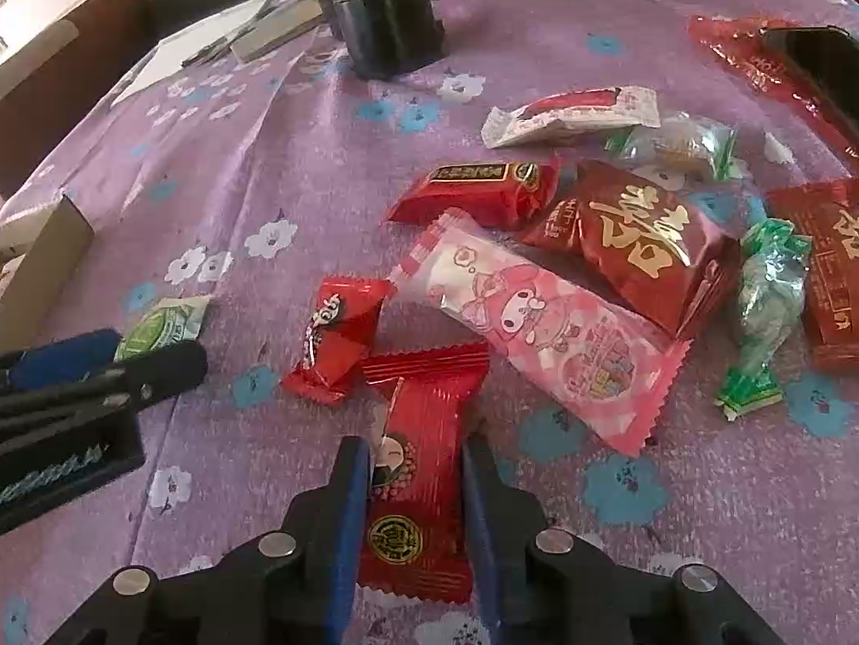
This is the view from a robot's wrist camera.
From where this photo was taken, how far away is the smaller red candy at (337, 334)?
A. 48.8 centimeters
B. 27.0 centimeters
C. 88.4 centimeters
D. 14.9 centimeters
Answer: D
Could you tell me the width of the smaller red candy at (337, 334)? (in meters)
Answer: 0.022 meters
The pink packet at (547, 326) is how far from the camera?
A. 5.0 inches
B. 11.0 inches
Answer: A
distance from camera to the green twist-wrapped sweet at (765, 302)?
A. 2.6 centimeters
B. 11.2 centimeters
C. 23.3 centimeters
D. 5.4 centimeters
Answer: B
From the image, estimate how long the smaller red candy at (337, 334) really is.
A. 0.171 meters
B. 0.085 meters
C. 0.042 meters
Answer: C
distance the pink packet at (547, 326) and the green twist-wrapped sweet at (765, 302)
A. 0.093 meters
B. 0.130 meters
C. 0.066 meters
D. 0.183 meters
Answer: C
